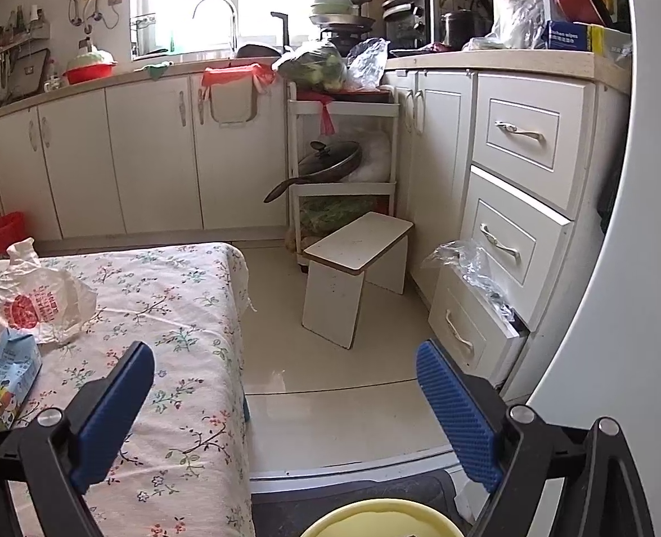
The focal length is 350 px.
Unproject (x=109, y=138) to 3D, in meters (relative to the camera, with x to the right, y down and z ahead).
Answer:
(-0.886, -0.529, 1.126)

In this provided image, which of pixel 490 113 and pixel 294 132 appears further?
pixel 294 132

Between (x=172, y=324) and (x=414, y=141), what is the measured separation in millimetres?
914

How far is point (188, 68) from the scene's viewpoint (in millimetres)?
1065

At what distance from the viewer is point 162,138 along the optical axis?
118.0cm

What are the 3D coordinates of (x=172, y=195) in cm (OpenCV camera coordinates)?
(-64.8, -30.2, 130.5)

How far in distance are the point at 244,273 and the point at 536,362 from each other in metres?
0.619

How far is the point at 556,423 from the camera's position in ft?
1.041

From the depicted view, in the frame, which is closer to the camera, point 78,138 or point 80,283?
point 80,283

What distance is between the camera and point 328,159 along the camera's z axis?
115.8 cm

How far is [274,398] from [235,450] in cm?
54.9

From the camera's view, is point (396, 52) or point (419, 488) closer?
point (419, 488)

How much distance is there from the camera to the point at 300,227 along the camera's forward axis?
1.227 m

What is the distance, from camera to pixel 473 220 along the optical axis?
0.746 metres

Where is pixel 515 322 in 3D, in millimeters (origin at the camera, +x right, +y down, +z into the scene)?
(363, 107, 601)

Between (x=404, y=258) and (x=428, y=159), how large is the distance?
1.080 ft

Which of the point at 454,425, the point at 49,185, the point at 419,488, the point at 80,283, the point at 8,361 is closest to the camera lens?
the point at 454,425

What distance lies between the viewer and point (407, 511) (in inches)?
13.90

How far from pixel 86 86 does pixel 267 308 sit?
1157mm

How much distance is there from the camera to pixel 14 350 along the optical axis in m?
0.239

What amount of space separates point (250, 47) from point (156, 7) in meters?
0.779

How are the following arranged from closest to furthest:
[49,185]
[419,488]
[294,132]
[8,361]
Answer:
1. [8,361]
2. [419,488]
3. [294,132]
4. [49,185]

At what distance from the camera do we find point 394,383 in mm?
853
